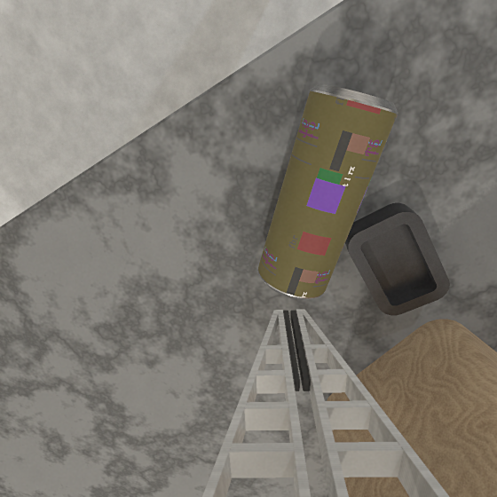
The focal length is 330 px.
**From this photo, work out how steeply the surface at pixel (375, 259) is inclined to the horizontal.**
0°

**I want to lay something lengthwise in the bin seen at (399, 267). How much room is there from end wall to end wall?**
6.1 cm

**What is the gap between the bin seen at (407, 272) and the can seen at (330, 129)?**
0.6 cm

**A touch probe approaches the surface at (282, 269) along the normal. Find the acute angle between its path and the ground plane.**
64°

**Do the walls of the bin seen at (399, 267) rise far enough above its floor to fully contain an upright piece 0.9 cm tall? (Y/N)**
Y

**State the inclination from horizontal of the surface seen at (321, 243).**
15°

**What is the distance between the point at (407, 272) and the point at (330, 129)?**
13.8 cm

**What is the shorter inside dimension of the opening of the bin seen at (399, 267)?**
3.6 cm

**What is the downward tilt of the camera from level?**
65°

